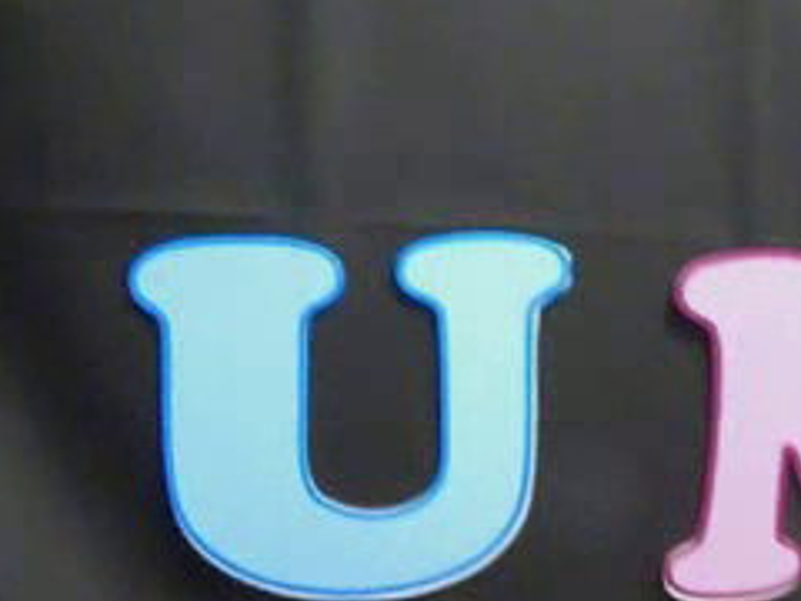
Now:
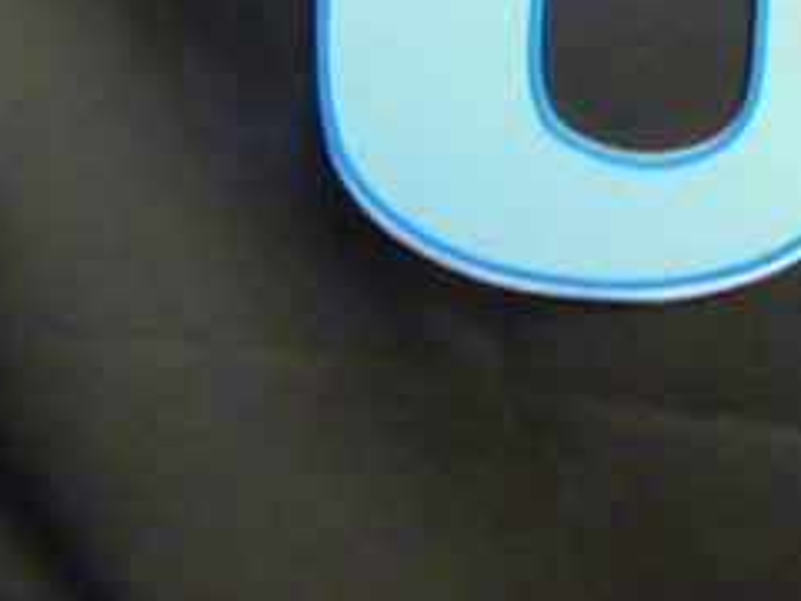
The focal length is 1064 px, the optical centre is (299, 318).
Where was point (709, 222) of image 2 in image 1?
[423, 549]
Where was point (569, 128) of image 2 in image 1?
[329, 499]
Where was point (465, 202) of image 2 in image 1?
[263, 543]
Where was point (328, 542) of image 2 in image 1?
out of view
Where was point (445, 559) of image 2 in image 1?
out of view
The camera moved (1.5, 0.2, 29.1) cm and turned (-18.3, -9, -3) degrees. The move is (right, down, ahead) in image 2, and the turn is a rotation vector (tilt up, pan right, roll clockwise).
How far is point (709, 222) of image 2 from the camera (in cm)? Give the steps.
Match in image 1: (423, 549)
Lens distortion: too large to triangulate
Estimated depth ≈ 46.9 cm
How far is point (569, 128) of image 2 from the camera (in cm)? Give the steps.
Match in image 1: (329, 499)
Lens distortion: too large to triangulate
Estimated depth ≈ 47.5 cm
